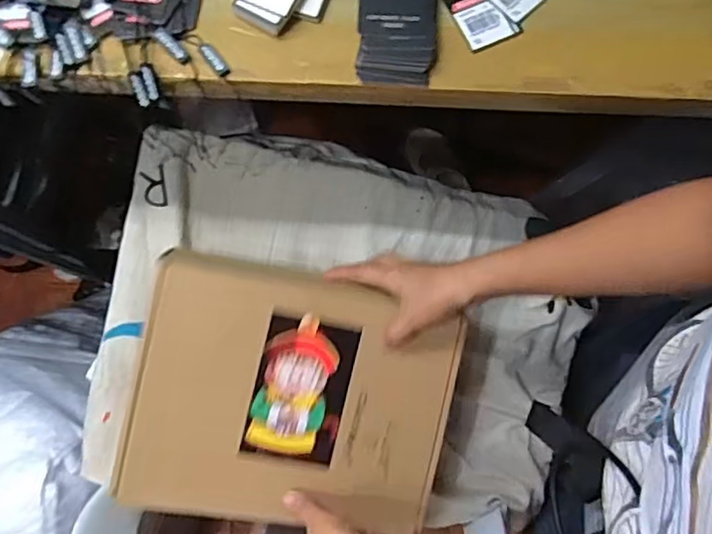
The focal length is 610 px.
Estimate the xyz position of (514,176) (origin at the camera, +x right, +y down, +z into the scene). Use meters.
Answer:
(0.347, -0.200, 1.307)

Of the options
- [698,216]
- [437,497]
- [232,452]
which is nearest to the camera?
[698,216]

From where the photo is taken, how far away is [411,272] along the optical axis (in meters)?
0.52

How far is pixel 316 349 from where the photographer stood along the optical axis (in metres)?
0.53

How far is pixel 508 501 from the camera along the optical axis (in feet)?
2.12

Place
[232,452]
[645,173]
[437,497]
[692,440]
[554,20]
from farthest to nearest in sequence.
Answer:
1. [645,173]
2. [437,497]
3. [232,452]
4. [554,20]
5. [692,440]

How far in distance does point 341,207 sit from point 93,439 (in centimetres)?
31.9

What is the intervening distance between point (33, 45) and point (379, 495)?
45.7 centimetres

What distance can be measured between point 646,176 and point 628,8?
0.46 m

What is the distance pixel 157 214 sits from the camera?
603 mm

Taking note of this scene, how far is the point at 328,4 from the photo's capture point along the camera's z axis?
1.424ft

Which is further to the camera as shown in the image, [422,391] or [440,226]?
[440,226]

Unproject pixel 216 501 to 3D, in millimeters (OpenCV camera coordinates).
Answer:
(-115, 193, 530)

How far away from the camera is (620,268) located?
425 millimetres

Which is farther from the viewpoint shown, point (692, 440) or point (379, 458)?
point (379, 458)

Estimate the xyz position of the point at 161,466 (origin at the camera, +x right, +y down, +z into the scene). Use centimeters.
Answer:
(-15.6, 15.9, 51.5)

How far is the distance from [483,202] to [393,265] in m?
0.18

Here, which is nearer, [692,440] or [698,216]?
[692,440]

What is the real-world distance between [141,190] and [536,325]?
43.0cm

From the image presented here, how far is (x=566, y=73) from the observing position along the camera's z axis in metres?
0.42

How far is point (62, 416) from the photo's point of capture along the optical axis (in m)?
0.80

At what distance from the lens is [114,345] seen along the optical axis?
596 millimetres

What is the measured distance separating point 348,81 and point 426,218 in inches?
9.23
